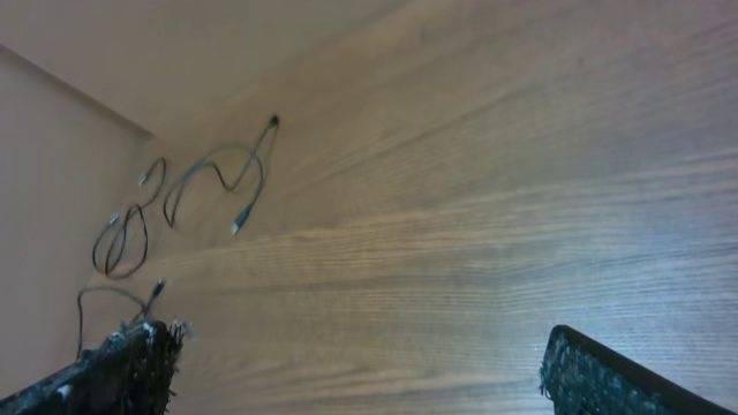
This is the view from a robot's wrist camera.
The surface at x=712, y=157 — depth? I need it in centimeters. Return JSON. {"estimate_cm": 27.4}
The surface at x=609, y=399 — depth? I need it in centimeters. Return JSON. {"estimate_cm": 7.4}
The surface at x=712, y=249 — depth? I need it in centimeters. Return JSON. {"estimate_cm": 25.2}
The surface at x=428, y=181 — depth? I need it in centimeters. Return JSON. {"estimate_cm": 41.7}
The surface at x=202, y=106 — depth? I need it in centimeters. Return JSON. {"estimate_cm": 88.9}
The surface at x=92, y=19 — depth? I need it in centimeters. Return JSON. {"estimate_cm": 70.1}
